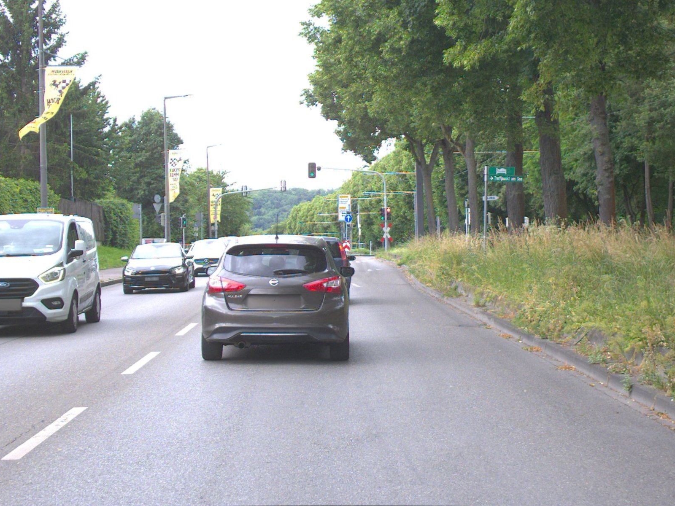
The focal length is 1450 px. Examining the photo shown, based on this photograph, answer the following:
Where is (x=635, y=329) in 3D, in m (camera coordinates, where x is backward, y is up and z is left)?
(-16.57, -0.87, -3.42)

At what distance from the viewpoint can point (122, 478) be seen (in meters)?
9.15

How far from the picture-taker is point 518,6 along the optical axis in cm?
2262

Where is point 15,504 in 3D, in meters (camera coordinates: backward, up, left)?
(-8.19, -1.41, 1.82)

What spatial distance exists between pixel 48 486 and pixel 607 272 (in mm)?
13316

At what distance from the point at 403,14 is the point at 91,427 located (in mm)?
23919

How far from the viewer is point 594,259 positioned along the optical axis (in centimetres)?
2430

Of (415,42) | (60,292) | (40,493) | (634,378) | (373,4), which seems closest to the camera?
(40,493)

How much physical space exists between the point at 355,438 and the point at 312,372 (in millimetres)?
5230

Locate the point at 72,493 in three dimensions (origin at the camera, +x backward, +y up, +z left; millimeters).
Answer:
(-8521, -1409, 1562)

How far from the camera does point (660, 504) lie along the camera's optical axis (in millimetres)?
8272

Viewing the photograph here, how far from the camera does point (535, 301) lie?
24.1 meters

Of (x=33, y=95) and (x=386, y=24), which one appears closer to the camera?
(x=386, y=24)

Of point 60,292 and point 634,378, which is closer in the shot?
point 634,378

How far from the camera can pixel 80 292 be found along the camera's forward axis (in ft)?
77.2

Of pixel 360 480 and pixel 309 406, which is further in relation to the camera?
pixel 309 406

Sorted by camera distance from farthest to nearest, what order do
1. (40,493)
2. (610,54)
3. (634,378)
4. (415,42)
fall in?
1. (415,42)
2. (610,54)
3. (634,378)
4. (40,493)

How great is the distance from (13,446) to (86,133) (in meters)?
68.9

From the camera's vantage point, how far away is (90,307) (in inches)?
940

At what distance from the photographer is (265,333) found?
16368 millimetres

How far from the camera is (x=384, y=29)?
1372 inches

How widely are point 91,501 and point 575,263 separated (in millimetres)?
16608

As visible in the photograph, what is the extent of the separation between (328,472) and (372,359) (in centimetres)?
855
